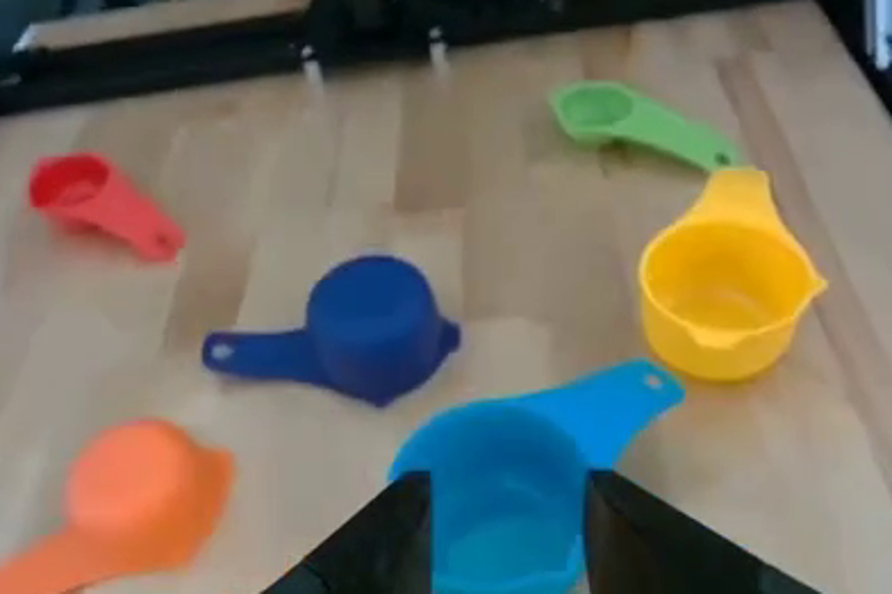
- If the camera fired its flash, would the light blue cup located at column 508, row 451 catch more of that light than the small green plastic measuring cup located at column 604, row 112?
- yes
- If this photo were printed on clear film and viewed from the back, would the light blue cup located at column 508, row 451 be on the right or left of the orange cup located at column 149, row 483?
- left
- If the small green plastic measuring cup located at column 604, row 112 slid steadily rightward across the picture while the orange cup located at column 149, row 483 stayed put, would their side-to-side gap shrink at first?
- no
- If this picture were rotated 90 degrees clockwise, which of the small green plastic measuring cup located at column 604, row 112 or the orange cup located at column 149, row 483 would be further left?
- the orange cup
